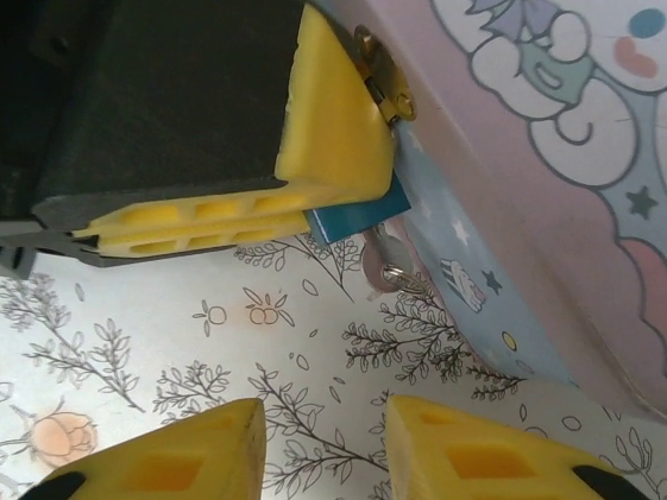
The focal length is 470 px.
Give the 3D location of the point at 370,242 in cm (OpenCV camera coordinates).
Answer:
(1.2, -0.2, 15.5)

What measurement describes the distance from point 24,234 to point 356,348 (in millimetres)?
101

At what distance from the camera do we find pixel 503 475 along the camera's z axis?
0.073 m

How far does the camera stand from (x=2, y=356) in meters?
0.138

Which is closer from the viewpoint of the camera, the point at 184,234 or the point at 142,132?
the point at 142,132

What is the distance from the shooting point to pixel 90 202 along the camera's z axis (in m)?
0.066

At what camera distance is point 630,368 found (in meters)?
0.080

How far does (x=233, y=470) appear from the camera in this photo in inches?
2.55

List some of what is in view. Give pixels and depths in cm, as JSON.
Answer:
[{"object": "padlock", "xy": [362, 217], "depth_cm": 10.8}, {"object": "silver key", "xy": [385, 269], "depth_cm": 15.4}]

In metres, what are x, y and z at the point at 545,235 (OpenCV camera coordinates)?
(0.037, -0.003, 0.083)

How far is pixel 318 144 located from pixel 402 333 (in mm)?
87

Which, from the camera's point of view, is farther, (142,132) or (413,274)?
(413,274)

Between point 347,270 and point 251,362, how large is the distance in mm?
42

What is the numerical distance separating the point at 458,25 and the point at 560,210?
39 millimetres

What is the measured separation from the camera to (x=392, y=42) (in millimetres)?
85

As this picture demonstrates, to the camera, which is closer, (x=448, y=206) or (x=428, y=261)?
(x=448, y=206)

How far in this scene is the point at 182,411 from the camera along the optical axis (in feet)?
0.462

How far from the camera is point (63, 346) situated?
14.1cm
